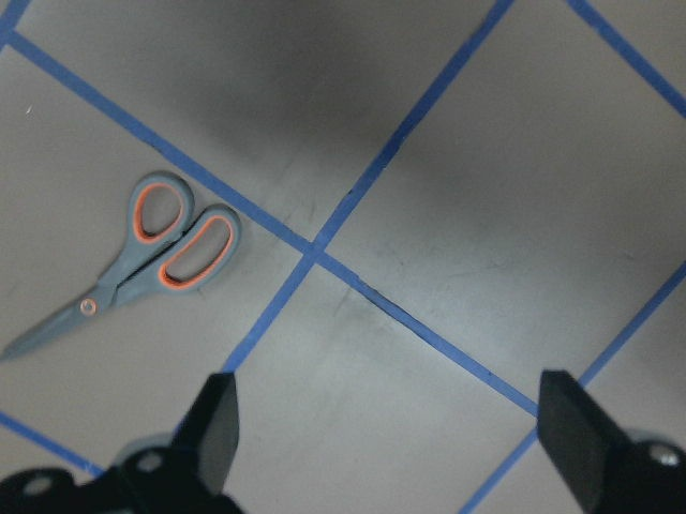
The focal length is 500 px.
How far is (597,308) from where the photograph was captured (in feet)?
1.24

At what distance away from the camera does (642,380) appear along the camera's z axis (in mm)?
396

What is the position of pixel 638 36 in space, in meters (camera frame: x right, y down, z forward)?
(0.190, -0.146, 0.331)

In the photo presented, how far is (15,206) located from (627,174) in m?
0.42

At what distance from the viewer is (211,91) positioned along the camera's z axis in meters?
0.32

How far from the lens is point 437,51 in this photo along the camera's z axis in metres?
0.33

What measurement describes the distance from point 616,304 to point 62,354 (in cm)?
40.8

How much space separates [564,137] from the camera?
344 millimetres

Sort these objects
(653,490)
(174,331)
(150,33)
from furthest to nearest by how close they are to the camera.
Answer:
(174,331)
(150,33)
(653,490)

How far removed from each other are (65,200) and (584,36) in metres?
0.36

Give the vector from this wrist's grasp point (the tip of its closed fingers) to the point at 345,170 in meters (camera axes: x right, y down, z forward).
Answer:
(-0.016, -0.096, 0.180)

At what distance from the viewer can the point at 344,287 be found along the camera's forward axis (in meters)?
0.36

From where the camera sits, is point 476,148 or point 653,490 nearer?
point 653,490

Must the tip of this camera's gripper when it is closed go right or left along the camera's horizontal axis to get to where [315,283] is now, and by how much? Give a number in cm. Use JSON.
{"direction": "left", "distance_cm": 3.7}

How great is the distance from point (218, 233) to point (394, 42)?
17.2cm

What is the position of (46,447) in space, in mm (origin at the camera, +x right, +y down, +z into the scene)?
(-227, 142, 371)

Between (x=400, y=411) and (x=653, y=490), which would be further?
(x=400, y=411)

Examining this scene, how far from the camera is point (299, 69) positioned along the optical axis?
32.1 centimetres

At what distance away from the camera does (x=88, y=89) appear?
1.033 ft

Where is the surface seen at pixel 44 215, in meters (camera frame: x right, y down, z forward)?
(-0.204, -0.027, 0.331)

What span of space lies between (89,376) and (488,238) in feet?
0.99

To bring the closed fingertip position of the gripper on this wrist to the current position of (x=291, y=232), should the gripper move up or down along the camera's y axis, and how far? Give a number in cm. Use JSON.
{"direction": "up", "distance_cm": 5.5}

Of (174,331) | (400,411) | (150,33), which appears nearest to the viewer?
(150,33)

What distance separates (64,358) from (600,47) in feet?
1.40

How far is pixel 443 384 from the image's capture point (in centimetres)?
38.4

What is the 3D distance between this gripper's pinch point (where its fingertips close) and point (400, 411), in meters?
0.24

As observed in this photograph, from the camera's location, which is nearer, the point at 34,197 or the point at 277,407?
the point at 34,197
